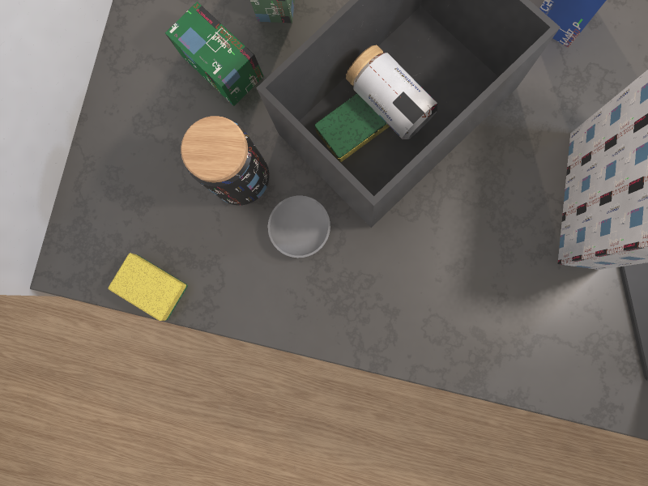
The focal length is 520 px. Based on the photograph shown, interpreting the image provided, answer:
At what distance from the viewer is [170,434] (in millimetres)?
1425

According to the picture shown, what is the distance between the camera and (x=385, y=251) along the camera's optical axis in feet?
2.47

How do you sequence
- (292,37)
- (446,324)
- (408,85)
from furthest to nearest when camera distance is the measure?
(292,37) → (446,324) → (408,85)

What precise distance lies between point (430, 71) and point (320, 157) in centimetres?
26.6

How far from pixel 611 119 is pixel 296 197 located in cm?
41.4

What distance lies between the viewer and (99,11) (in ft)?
2.64

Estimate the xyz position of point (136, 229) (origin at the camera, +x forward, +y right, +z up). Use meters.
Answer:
(0.785, -0.284, 0.020)

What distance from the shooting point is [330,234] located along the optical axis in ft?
2.50

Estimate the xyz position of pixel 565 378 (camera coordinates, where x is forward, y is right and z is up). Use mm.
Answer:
(715, 333, -187)

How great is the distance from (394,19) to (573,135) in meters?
0.31

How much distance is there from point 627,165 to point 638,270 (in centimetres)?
21.7

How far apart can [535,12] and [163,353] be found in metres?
1.24

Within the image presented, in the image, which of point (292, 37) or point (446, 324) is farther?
point (292, 37)

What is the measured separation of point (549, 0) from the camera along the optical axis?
2.329 ft

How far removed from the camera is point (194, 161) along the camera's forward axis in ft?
2.08

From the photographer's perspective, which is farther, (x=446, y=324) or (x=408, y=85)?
(x=446, y=324)

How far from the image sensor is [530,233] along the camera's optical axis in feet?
2.43

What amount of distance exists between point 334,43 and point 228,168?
0.694 feet

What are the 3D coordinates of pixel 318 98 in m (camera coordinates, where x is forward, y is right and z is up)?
(0.772, -0.008, 0.215)

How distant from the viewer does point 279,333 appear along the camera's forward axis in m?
0.75

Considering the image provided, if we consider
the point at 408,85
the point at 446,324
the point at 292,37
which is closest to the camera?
the point at 408,85

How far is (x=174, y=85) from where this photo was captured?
80.8cm

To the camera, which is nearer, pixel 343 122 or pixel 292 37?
pixel 343 122
